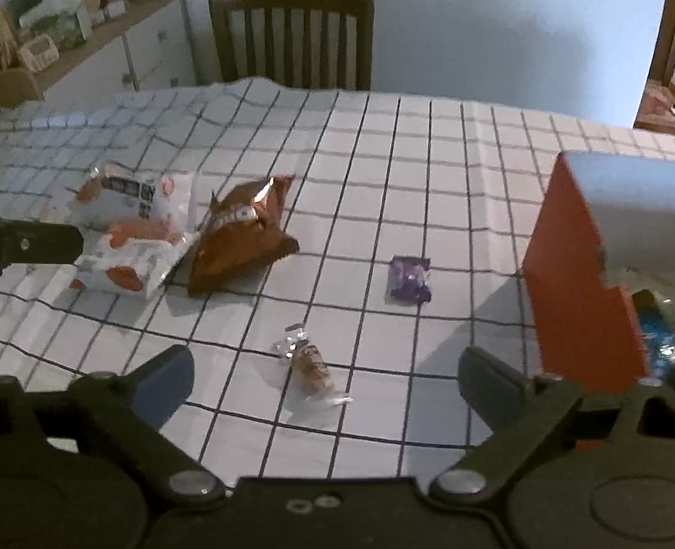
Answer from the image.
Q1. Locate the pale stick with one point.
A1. not in the image

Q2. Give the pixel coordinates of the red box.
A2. [578, 275]

